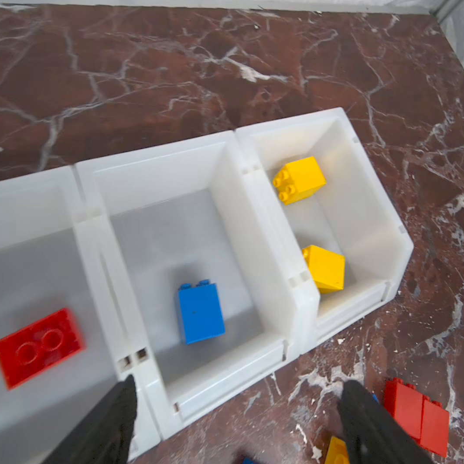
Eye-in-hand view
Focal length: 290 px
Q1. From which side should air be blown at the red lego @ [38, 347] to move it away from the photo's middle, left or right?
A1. Right.

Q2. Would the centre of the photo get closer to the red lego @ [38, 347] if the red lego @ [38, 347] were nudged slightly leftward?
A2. No.

